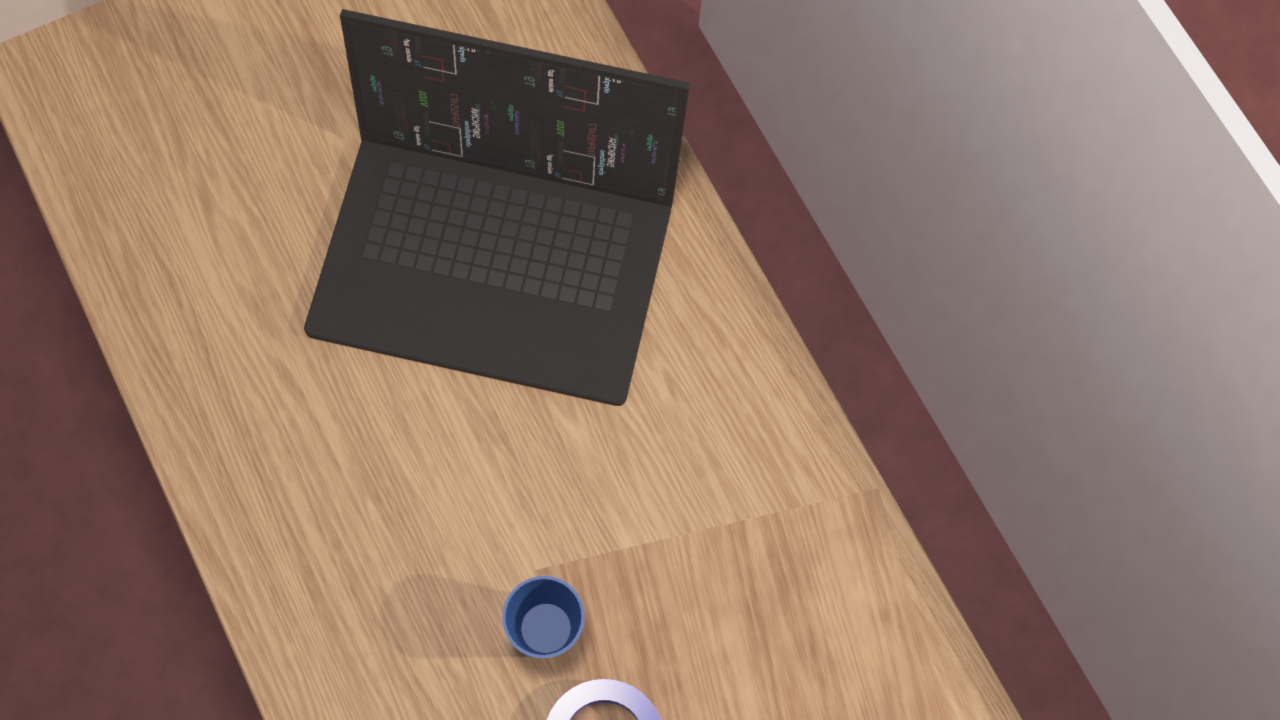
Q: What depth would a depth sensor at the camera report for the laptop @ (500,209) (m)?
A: It's roughly 1.65 metres from the lens.
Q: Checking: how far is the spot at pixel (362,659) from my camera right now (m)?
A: Close to 1.51 metres.
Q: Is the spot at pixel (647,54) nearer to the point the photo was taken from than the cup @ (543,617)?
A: no
